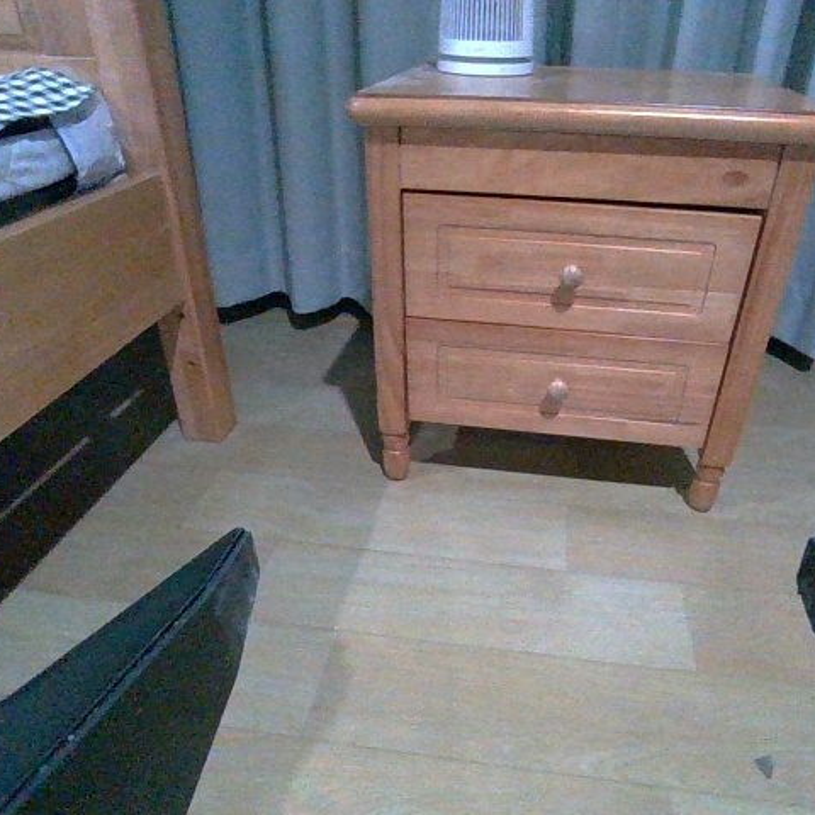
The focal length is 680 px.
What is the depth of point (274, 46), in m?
1.028
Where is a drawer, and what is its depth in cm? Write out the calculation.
Position in the image: (517, 262)
Edges: (405, 254), (746, 279)
Apparent span = √((746 - 405)² + (279 - 254)²) = 342 px
Real span ≈ 35.8 cm
Depth = focal length × real span / apparent span = 680 × 35.8 / 342 = 71.2 cm
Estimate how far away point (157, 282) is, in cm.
78.3
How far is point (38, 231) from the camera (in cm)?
60.6
